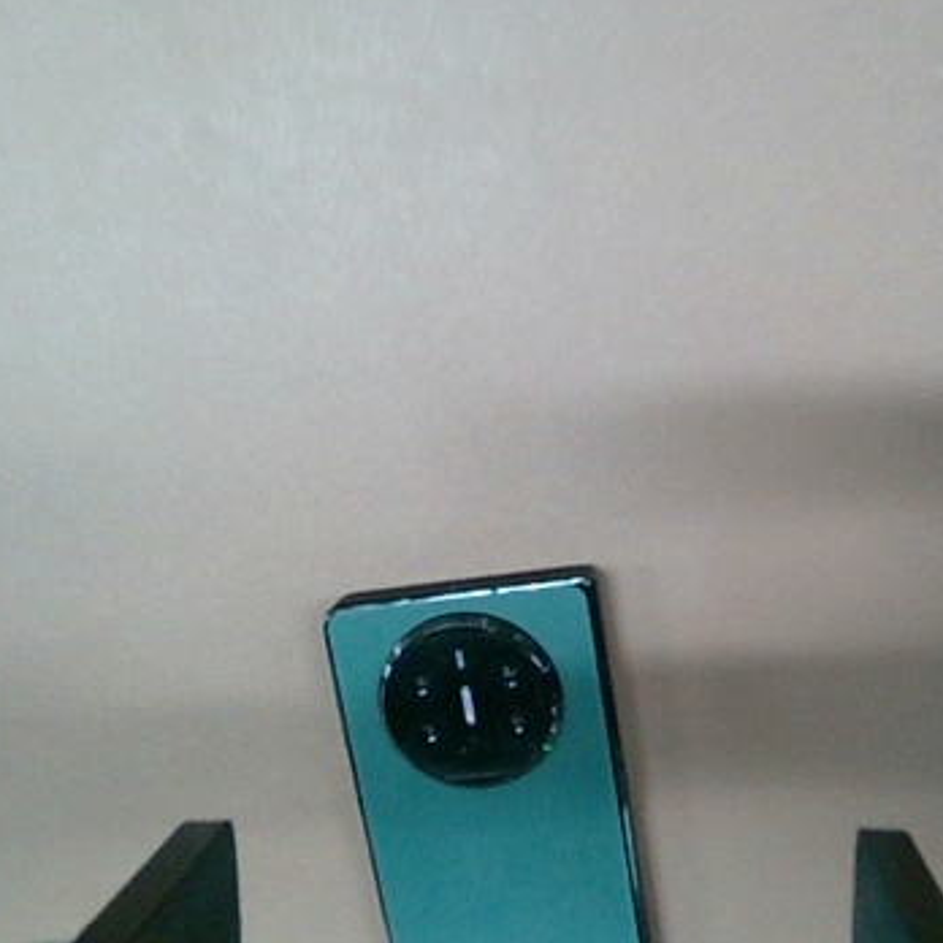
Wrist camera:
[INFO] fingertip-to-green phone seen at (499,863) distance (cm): 12
